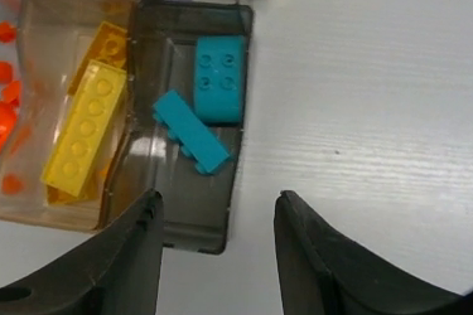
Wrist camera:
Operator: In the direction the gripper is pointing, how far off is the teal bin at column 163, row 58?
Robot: 0.214m.
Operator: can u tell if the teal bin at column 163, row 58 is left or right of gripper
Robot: Left.
